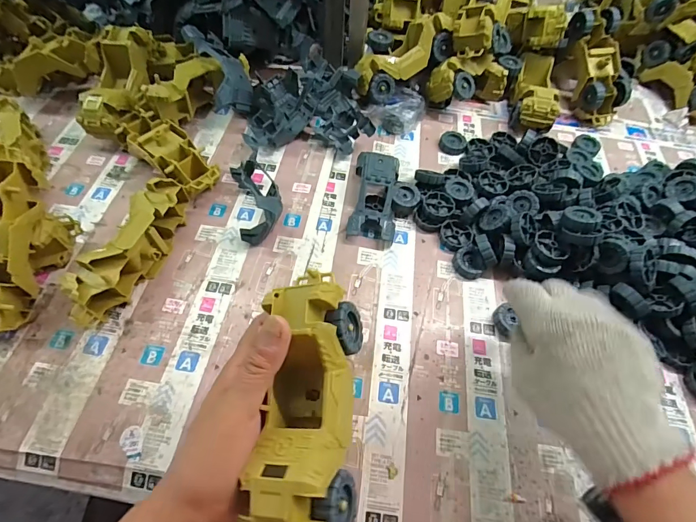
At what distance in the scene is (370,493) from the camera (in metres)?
0.338

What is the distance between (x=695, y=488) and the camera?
24.8 cm

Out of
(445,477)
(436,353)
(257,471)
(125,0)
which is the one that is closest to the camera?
(257,471)

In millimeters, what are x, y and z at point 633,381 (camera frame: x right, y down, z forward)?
(197, 83, 271)

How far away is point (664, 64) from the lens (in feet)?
2.178

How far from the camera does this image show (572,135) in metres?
0.624

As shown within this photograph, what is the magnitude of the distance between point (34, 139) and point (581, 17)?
2.609 ft

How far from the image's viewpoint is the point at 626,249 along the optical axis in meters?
0.414

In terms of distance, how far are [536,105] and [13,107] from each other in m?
0.724

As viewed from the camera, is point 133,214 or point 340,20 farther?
point 340,20

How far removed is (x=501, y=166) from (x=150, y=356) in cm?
49.7

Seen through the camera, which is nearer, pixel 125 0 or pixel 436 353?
pixel 436 353

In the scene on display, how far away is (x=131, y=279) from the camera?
1.355ft

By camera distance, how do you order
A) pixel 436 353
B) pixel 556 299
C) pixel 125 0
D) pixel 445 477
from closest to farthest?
pixel 556 299, pixel 445 477, pixel 436 353, pixel 125 0

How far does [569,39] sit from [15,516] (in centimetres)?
151.2

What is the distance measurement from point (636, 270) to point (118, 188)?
2.020 feet

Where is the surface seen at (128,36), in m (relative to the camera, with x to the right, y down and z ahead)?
(-0.303, -0.310, 0.544)

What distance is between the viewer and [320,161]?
1.783ft

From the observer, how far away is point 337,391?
10.26 inches

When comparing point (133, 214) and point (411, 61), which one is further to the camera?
point (411, 61)

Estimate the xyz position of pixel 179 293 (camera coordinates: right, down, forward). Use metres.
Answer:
(-0.183, 0.035, 0.429)

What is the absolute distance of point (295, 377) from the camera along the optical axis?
0.289 metres

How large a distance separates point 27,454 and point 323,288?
1.036 feet
